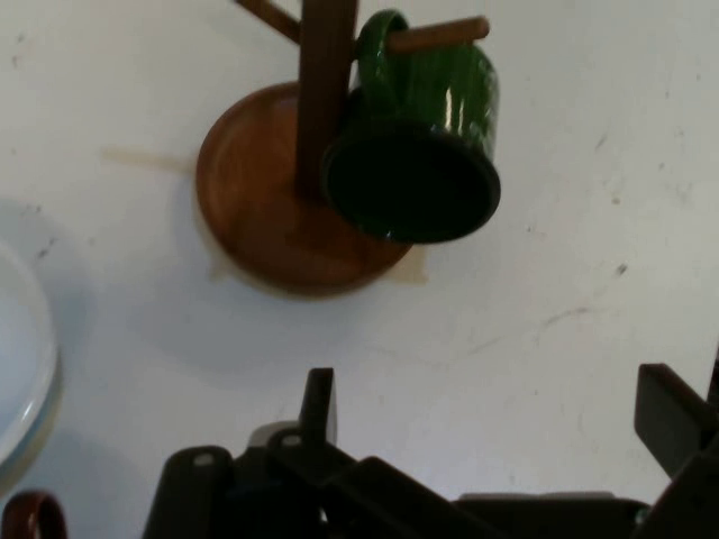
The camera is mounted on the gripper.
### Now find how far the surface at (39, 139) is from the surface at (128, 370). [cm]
Roughly 17.1 centimeters.

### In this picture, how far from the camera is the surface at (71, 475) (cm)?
Roughly 36.4 centimeters.

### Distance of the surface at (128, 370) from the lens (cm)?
Roughly 39.0 centimeters.

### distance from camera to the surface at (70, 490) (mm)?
Roughly 361 millimeters.

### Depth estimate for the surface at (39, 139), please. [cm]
Roughly 44.7 centimeters.

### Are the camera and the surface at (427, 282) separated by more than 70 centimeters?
No.

